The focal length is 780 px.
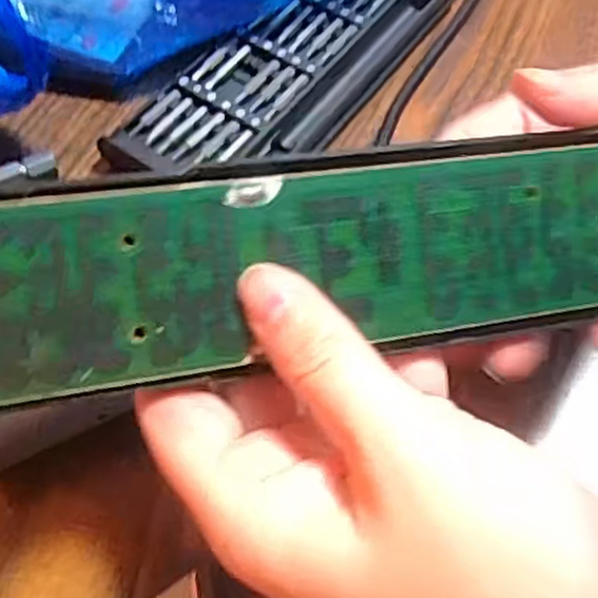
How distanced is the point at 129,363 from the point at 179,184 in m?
0.040

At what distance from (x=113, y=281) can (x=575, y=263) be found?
112 millimetres

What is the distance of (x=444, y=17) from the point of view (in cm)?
32.5

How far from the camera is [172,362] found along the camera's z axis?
173mm

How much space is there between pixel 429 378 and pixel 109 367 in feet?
0.252

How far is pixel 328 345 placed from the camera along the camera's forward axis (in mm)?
160

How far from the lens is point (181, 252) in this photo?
17.1 centimetres

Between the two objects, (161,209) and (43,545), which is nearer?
(161,209)

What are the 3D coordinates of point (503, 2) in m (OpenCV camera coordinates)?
(0.093, -0.134, 0.333)

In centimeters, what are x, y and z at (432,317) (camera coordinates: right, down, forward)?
(3.2, 0.4, 18.6)

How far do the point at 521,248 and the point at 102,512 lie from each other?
0.450 ft

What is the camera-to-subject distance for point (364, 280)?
0.596 ft

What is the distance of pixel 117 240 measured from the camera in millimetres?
168

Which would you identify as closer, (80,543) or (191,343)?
(191,343)

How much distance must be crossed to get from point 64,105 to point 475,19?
178 millimetres

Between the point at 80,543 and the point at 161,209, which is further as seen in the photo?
the point at 80,543

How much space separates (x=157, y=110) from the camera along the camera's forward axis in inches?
11.33

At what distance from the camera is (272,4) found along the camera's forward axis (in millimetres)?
298

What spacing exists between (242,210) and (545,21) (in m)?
0.223

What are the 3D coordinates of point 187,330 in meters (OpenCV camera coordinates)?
(-0.024, 0.006, 0.173)

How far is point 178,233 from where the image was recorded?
0.558 feet
